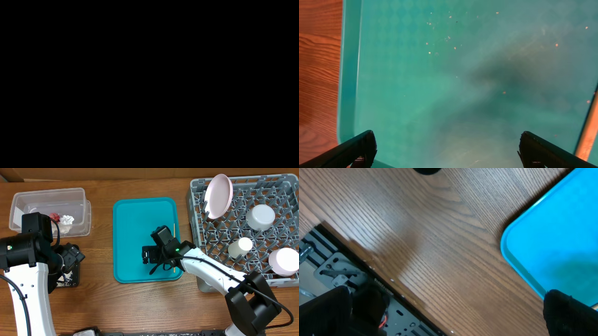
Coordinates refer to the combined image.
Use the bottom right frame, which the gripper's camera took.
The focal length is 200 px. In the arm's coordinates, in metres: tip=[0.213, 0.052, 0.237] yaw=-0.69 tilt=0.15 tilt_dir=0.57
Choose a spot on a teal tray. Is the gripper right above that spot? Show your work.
Teal tray: at (585, 225)
Going straight down, the gripper lands at: (442, 199)
Gap right in the image ≈ 0.252 m
Gap up in the image ≈ -0.046 m
Image right, in the arm's axes = (cos(yaw), sin(yaw)) = (cos(-0.69), sin(-0.69)) = (0.771, -0.637)
Image up, in the arm's axes = (-sin(yaw), cos(yaw)) = (0.637, 0.771)
Move = gap right * image right + gap up * image up = 0.252 * (0.771, -0.637) + (-0.046) * (0.637, 0.771) = (0.165, -0.196) m
Goal = tip + move = (0.213, 0.052) + (0.165, -0.196) = (0.378, -0.144) m
Distance to move = sqrt(0.165^2 + (-0.196)^2) = 0.256 m
Lined up (within 0.02 m)? 0.256 >= 0.02, so no
